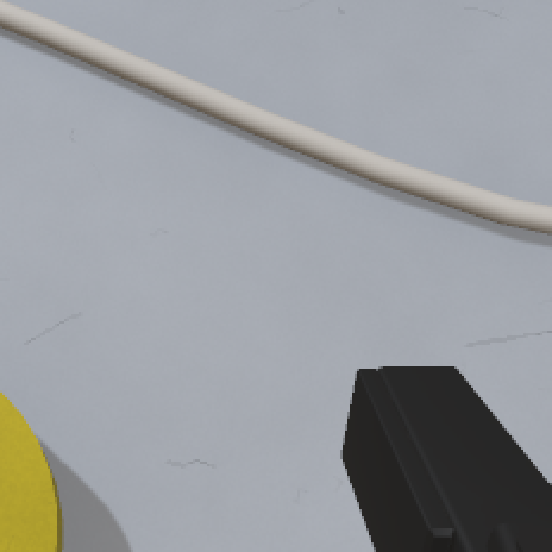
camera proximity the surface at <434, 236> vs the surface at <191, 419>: The surface at <191, 419>
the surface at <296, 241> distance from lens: 18.2 centimeters
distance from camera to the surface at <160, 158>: 18.4 centimeters
